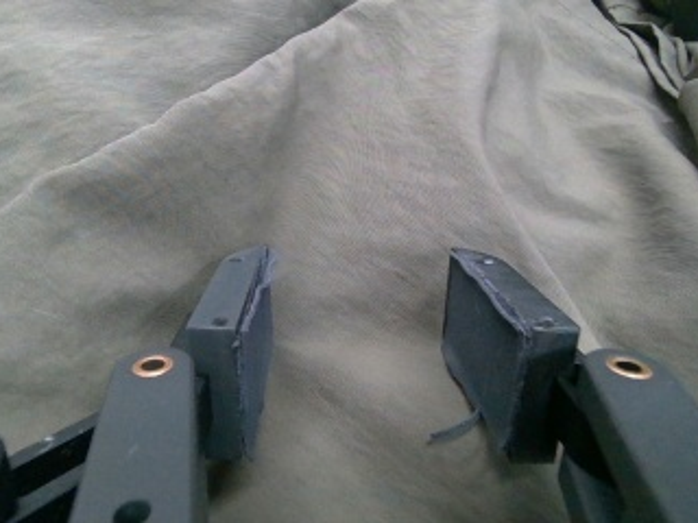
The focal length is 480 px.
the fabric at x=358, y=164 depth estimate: 12.5 centimetres
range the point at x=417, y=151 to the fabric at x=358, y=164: 1.6 centimetres
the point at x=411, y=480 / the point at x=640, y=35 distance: 19.7 centimetres
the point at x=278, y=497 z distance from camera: 8.3 centimetres
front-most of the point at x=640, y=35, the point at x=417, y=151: The point at x=417, y=151
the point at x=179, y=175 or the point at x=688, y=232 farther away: The point at x=688, y=232
